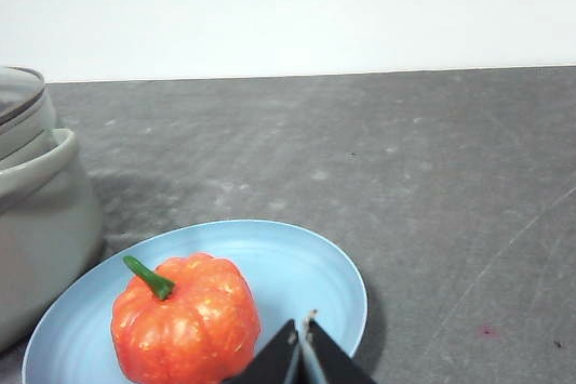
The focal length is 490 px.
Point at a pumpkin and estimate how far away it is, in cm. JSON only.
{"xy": [186, 321], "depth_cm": 24.3}
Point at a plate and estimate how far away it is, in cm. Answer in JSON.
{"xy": [304, 273], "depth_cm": 34.1}
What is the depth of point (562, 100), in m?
0.56
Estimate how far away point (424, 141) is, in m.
0.52
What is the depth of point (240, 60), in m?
0.80
